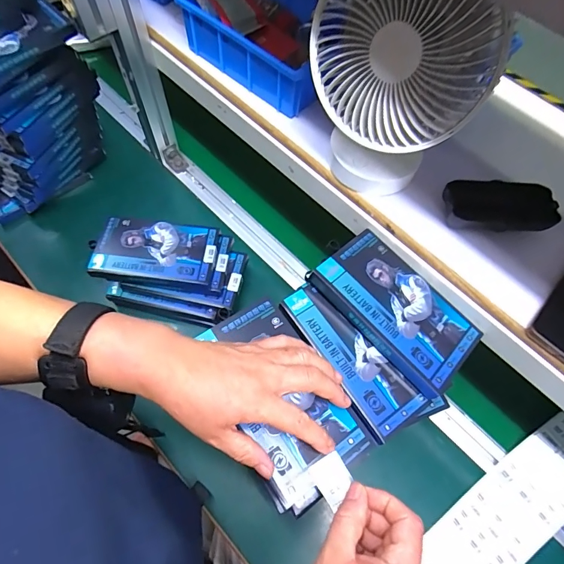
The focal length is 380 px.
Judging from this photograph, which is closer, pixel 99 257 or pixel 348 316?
pixel 348 316

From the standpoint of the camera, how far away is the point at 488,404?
1.776 feet

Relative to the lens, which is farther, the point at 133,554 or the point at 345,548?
the point at 345,548

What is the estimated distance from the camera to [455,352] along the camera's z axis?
0.373m

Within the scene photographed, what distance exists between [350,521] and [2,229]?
673mm

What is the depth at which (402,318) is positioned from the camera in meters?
0.377

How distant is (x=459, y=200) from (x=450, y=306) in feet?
0.363

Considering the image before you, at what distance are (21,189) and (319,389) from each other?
57.5 cm

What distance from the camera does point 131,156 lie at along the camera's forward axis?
0.706 meters

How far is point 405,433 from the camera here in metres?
0.524

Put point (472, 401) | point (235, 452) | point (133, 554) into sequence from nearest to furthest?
point (133, 554), point (235, 452), point (472, 401)

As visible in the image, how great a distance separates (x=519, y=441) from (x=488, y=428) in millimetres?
40

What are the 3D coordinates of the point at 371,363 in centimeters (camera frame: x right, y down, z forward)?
(8.8, 8.0, 37.4)

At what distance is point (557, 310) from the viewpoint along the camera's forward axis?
353 millimetres

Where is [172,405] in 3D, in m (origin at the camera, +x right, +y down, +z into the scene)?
(-0.082, 0.092, 0.285)

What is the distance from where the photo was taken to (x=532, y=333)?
1.154 feet

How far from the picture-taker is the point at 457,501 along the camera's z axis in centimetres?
49.3

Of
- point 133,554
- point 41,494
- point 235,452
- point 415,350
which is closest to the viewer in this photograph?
point 41,494

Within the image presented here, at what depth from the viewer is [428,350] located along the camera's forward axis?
14.45 inches

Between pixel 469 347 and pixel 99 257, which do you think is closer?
pixel 469 347

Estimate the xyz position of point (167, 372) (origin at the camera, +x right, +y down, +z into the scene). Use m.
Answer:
(-0.086, 0.068, 0.285)

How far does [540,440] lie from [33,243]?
826mm

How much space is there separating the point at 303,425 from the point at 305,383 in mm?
32
